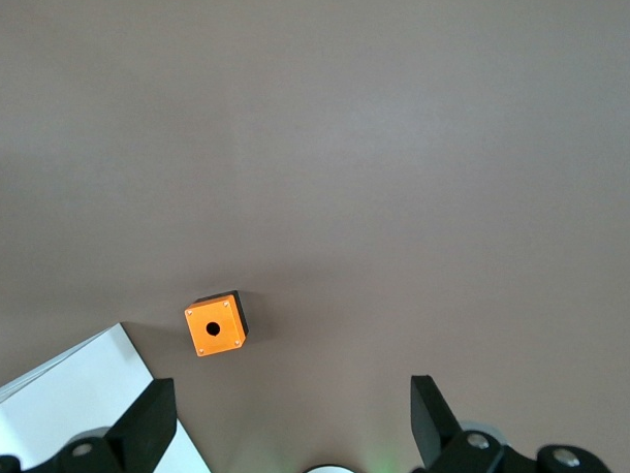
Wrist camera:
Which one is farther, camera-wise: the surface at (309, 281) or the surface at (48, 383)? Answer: The surface at (309, 281), I'd say.
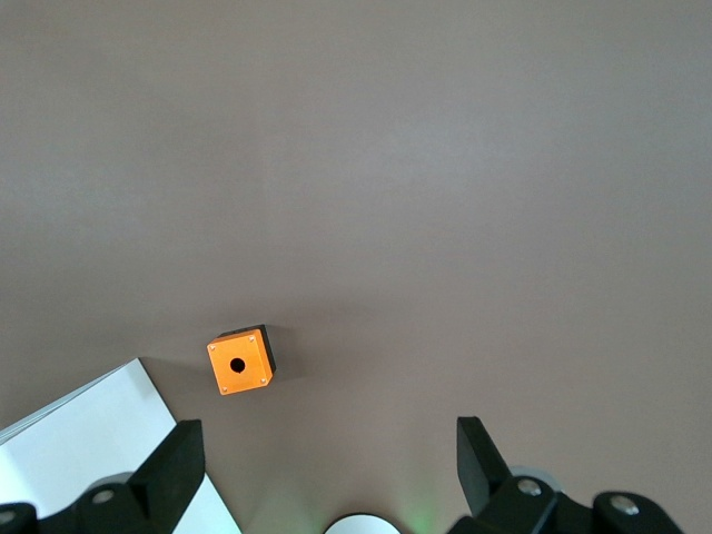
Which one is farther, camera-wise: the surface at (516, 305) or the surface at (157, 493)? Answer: The surface at (516, 305), I'd say.
